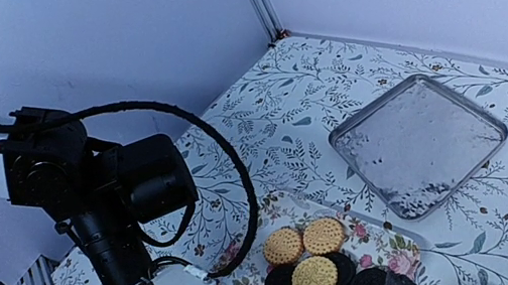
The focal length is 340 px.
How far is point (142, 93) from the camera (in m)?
0.644
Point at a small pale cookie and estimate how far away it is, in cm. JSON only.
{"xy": [324, 237], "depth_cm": 36.4}
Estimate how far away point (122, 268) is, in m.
0.258
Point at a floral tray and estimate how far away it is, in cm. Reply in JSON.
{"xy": [371, 245], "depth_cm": 34.6}
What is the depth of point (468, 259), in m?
0.288
